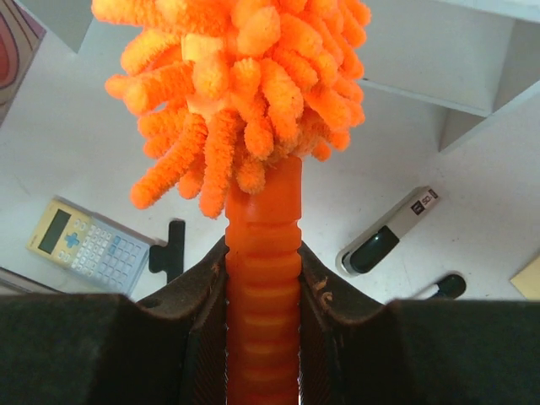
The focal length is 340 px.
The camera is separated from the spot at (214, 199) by 85 mm.
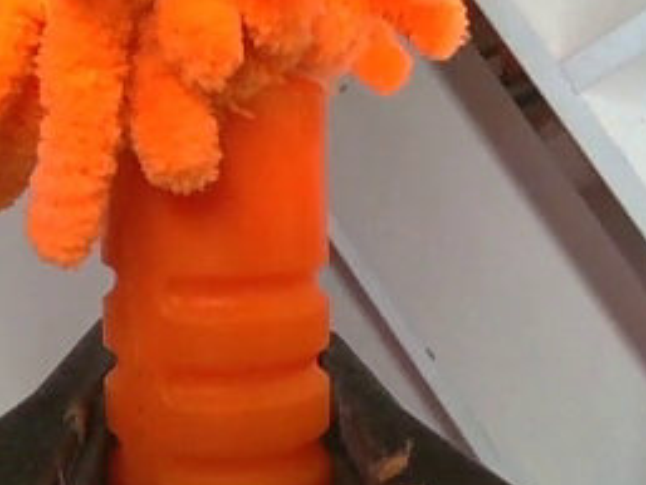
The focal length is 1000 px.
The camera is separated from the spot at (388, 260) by 422 mm.
